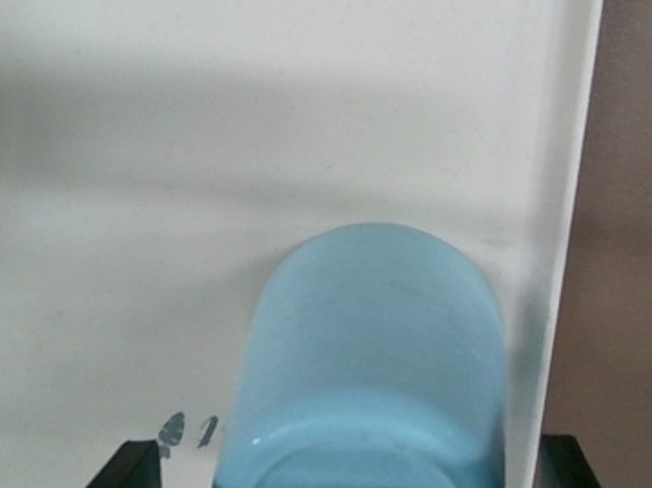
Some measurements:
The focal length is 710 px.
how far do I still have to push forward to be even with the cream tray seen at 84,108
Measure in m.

0.038

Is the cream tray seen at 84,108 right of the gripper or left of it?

left

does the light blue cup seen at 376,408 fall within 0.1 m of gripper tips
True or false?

true

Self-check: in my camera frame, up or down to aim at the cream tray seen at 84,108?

up

